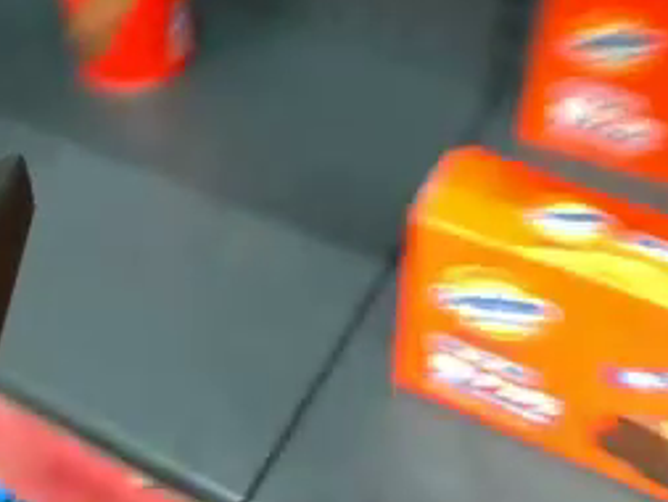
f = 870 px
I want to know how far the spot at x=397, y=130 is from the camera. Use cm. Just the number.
45.1
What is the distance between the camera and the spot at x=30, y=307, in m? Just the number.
0.378
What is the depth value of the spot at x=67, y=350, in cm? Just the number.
36.4
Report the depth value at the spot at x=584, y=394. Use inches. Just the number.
12.2
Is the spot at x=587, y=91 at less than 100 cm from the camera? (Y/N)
Y.
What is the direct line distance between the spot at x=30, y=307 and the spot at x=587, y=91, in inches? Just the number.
11.4
